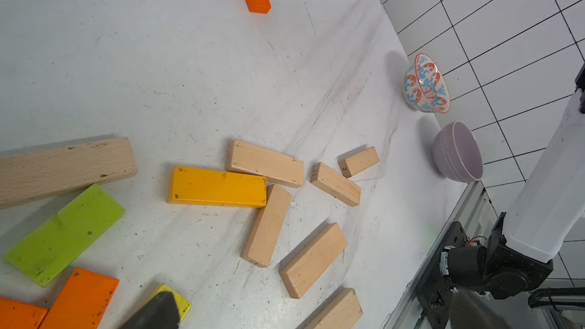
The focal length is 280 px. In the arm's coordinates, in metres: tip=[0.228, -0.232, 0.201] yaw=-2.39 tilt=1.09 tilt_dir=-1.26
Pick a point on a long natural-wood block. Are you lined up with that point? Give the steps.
Long natural-wood block: at (12, 180)
Spot straight below the gripper: (157, 299)
Error right in the picture ≈ -0.104 m
Error up in the picture ≈ 0.064 m
Picture right, in the arm's axes = (cos(yaw), sin(yaw)) = (cos(-2.39), sin(-2.39)) = (-0.731, -0.683)
Picture up, in the arm's axes = (-sin(yaw), cos(yaw)) = (0.683, -0.731)
Move = error right × picture right + error up × picture up = -0.104 × (-0.731, -0.683) + 0.064 × (0.683, -0.731) = (0.120, 0.024) m
Target = tip + move = (0.228, -0.232) + (0.120, 0.024) = (0.348, -0.208) m
Distance to move = √(0.120² + 0.024²) = 0.122 m
Lined up (within 0.02 m)? 0.122 ≥ 0.02, so no
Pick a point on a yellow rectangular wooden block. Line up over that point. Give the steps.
Yellow rectangular wooden block: at (198, 186)
Spot straight below the gripper: (157, 299)
Error right in the picture ≈ 0.012 m
Error up in the picture ≈ 0.083 m
Picture right, in the arm's axes = (cos(yaw), sin(yaw)) = (cos(-2.39), sin(-2.39)) = (-0.731, -0.683)
Picture up, in the arm's axes = (-sin(yaw), cos(yaw)) = (0.683, -0.731)
Move = error right × picture right + error up × picture up = 0.012 × (-0.731, -0.683) + 0.083 × (0.683, -0.731) = (0.048, -0.069) m
Target = tip + move = (0.228, -0.232) + (0.048, -0.069) = (0.276, -0.301) m
Distance to move = √(0.048² + (-0.069)²) = 0.084 m
Lined up before moving (within 0.02 m)? 0.084 ≥ 0.02, so no
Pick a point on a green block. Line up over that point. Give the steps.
Green block: at (54, 244)
Spot straight below the gripper: (157, 299)
Error right in the picture ≈ -0.073 m
Error up in the picture ≈ 0.031 m
Picture right, in the arm's axes = (cos(yaw), sin(yaw)) = (cos(-2.39), sin(-2.39)) = (-0.731, -0.683)
Picture up, in the arm's axes = (-sin(yaw), cos(yaw)) = (0.683, -0.731)
Move = error right × picture right + error up × picture up = -0.073 × (-0.731, -0.683) + 0.031 × (0.683, -0.731) = (0.075, 0.027) m
Target = tip + move = (0.228, -0.232) + (0.075, 0.027) = (0.303, -0.205) m
Distance to move = √(0.075² + 0.027²) = 0.080 m
Lined up before moving (within 0.02 m)? 0.080 ≥ 0.02, so no
